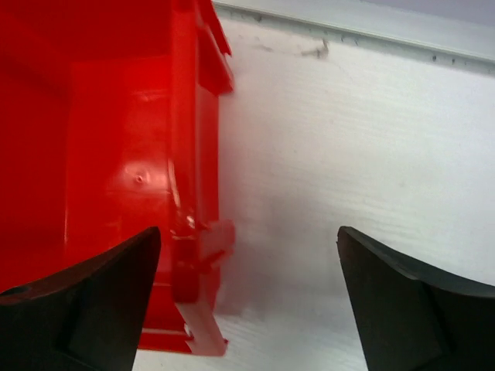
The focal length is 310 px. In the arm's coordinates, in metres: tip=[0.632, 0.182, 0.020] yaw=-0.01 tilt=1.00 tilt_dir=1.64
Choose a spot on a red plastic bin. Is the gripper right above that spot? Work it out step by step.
Red plastic bin: at (112, 84)
Going straight down, the gripper lands at: (254, 226)
Gap right in the picture ≈ -0.091 m
Gap up in the picture ≈ 0.088 m
Picture right, in the arm's axes = (cos(yaw), sin(yaw)) = (cos(-0.01), sin(-0.01)) = (1.000, -0.010)
Picture up, in the arm's axes = (-sin(yaw), cos(yaw)) = (0.010, 1.000)
Move = gap right · picture right + gap up · picture up = -0.091 · (1.000, -0.010) + 0.088 · (0.010, 1.000) = (-0.090, 0.089) m
Goal = tip + move = (0.632, 0.182) + (-0.090, 0.089) = (0.542, 0.271) m
Distance to move = √((-0.090)² + 0.089²) = 0.127 m
Lined up (within 0.02 m)? 0.127 ≥ 0.02, so no
